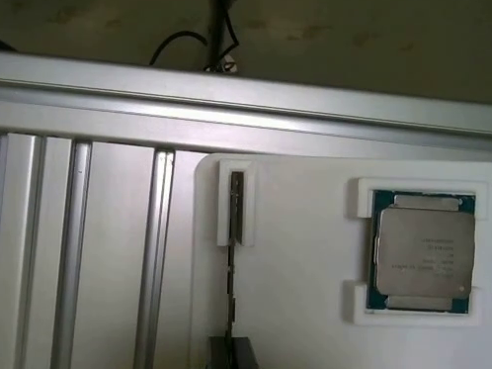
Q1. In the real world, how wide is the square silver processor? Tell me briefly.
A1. My estimate is 4.2 cm.

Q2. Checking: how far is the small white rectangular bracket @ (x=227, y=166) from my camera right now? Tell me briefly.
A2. Its depth is about 15.4 cm.

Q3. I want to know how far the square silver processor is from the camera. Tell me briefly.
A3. I'd say 16.5 cm.

